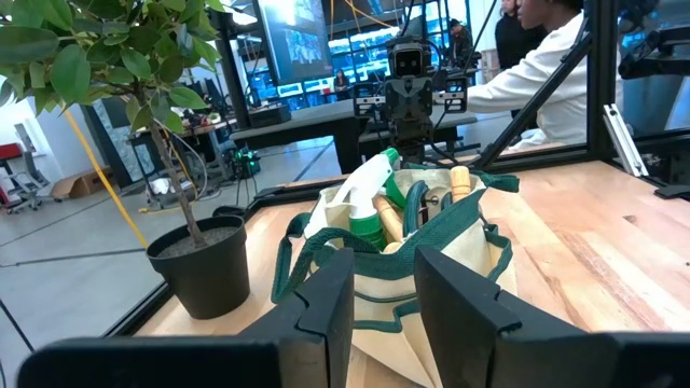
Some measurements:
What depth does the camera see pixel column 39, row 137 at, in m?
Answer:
Its depth is about 5.06 meters.
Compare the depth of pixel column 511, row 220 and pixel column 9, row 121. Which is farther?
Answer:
Pixel column 9, row 121 is farther.
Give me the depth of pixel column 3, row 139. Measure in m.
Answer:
It's about 4.85 meters away.
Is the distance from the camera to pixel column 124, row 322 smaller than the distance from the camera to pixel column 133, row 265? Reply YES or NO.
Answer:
YES
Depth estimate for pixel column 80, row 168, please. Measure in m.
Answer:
The depth is 5.39 meters.
